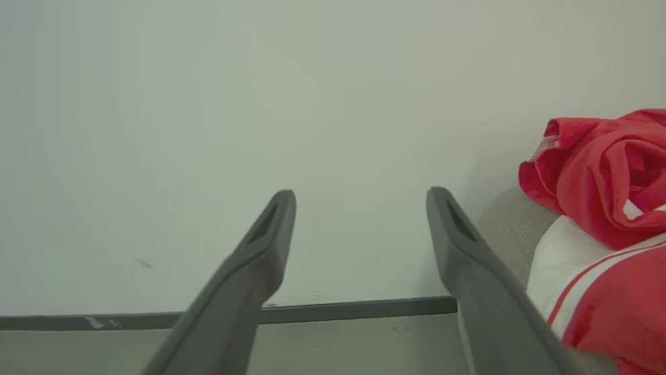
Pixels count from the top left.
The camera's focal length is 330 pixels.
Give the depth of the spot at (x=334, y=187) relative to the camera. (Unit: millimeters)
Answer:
452 mm
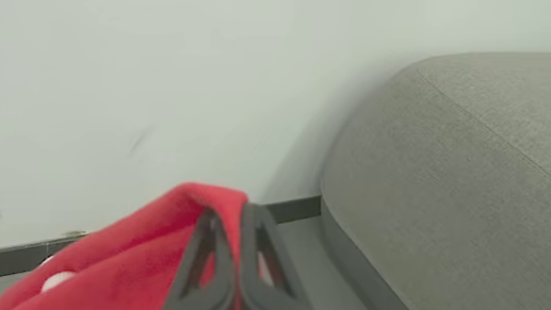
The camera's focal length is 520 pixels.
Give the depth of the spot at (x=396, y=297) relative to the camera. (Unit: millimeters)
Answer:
636 mm
